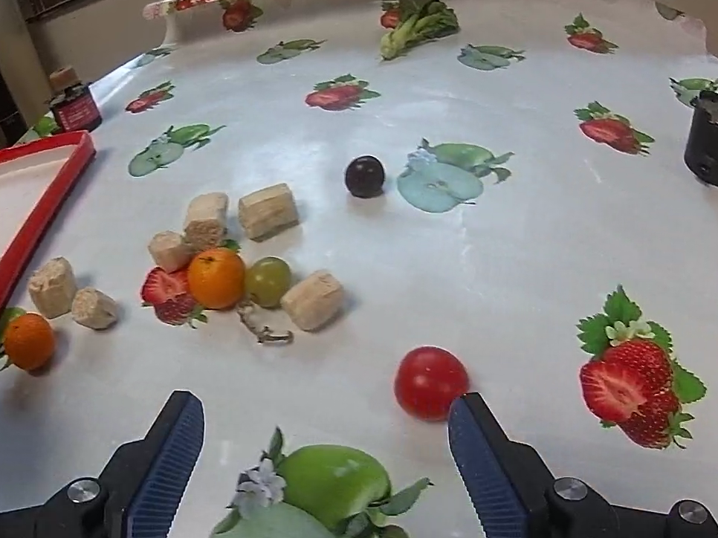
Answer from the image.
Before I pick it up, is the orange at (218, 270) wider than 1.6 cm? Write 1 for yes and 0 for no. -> 1
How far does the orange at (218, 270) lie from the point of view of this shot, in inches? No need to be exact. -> 10 in.
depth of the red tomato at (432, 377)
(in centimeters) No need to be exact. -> Estimated at 18 cm.
